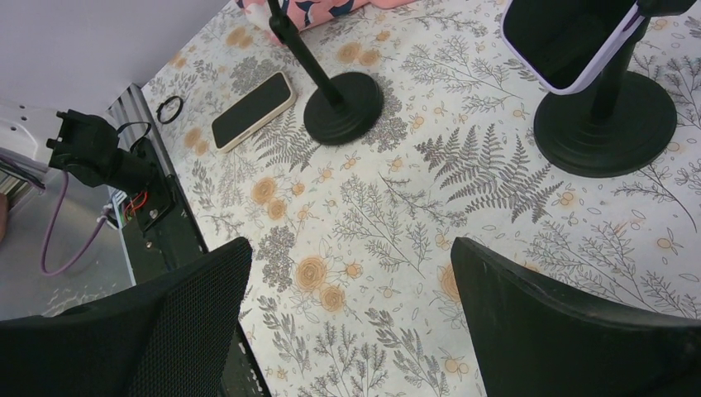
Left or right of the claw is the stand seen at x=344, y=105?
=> left
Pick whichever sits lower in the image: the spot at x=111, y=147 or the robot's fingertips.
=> the robot's fingertips
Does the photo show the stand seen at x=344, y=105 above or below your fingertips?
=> above
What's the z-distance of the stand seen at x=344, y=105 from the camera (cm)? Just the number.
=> 46.2
